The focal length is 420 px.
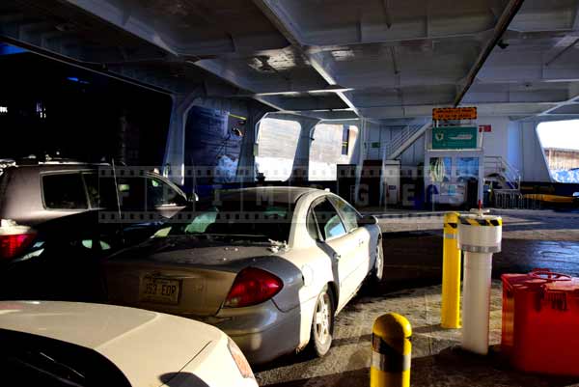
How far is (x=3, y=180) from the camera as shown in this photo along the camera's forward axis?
4309 mm

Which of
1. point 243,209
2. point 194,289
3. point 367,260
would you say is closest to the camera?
point 194,289

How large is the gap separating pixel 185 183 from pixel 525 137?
20.5m

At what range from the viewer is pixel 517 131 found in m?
25.8

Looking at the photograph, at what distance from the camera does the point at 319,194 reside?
4527 mm

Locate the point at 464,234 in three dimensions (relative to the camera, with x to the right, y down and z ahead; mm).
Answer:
(1518, 360, 3635)

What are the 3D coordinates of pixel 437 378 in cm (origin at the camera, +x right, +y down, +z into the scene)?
(116, 146, 330)

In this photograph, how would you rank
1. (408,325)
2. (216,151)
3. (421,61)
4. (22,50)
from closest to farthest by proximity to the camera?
(408,325), (22,50), (421,61), (216,151)

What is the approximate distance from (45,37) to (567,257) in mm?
13835

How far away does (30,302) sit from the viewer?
2332 millimetres

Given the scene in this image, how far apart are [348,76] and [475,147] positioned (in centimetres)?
727

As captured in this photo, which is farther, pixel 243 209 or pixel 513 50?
pixel 513 50

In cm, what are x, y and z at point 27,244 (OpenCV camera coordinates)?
(-257, 50, 412)

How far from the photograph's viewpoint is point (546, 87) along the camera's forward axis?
17625mm

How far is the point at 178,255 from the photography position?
129 inches

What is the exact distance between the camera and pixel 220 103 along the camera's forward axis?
20703 mm

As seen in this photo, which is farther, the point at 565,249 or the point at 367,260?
the point at 565,249

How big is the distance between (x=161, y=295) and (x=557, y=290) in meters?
3.00

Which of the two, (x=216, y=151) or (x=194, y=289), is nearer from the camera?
(x=194, y=289)

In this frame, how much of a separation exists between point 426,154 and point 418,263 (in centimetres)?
1294

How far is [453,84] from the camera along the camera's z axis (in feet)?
51.0

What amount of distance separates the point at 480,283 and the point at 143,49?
1163 cm

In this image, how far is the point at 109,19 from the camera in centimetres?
950
